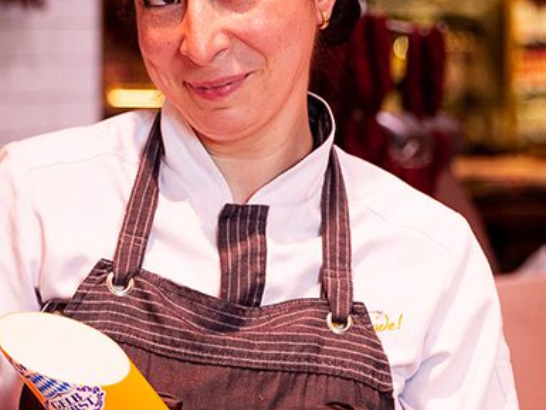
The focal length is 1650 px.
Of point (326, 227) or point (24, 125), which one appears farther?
point (24, 125)

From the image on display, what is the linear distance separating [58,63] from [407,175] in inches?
49.9

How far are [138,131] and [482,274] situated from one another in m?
0.45

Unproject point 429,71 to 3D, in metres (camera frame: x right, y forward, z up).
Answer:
(0.39, 4.19, 0.34)

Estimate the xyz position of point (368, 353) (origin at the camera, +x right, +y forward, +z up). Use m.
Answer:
(0.10, 1.82, -0.16)

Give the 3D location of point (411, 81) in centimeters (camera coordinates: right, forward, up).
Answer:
(35, 419, 31)

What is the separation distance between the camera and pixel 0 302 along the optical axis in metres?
1.84

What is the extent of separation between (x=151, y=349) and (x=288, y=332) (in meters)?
0.15

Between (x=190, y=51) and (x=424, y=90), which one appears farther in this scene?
(x=424, y=90)

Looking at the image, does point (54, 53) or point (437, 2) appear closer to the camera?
point (54, 53)

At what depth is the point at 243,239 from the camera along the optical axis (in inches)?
74.4

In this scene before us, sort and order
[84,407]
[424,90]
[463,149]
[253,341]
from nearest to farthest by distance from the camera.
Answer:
[84,407]
[253,341]
[424,90]
[463,149]

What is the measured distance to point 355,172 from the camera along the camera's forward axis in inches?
79.4

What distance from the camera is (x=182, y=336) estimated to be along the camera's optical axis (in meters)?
1.81

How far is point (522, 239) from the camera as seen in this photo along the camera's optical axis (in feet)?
23.1

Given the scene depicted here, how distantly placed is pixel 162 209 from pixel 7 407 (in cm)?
29

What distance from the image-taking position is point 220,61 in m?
1.83

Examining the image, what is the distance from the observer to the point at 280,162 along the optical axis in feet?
6.53

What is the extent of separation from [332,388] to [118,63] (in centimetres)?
362

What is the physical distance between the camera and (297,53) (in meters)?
1.90

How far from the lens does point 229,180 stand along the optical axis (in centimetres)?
197

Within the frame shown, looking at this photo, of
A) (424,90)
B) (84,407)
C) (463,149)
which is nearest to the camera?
(84,407)

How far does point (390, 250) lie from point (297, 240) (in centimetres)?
11
